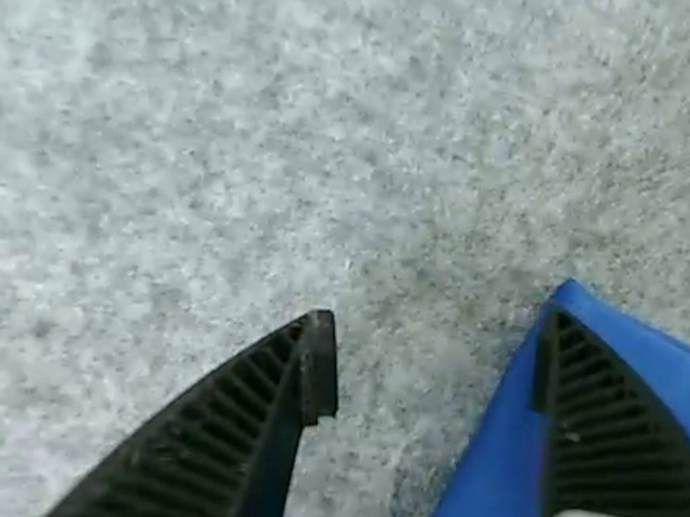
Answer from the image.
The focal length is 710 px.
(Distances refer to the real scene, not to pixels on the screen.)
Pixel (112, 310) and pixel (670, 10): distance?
roughly 14.1 centimeters

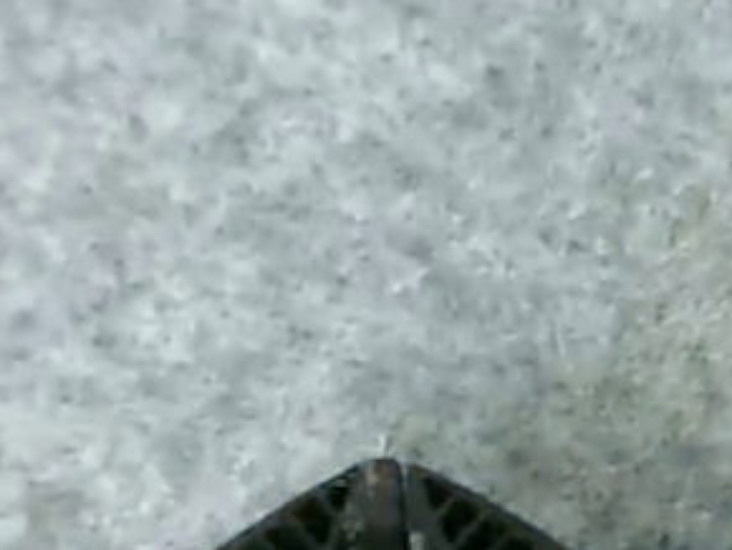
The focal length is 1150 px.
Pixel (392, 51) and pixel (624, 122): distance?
roughly 3.0 centimeters

